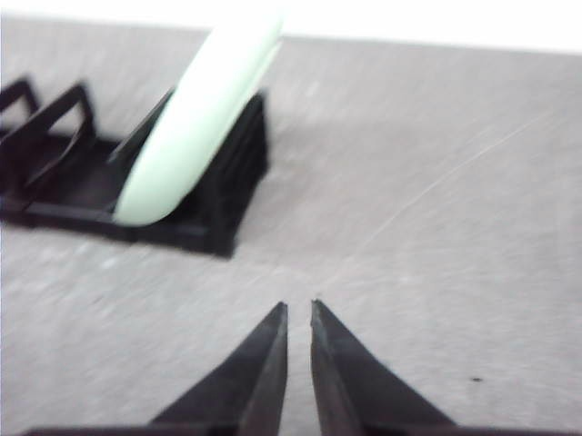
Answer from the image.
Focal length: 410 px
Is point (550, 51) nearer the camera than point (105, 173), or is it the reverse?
Point (105, 173).

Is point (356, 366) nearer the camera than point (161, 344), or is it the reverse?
Point (356, 366).

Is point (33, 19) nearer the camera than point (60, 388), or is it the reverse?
Point (60, 388).

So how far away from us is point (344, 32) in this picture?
64.7 centimetres.

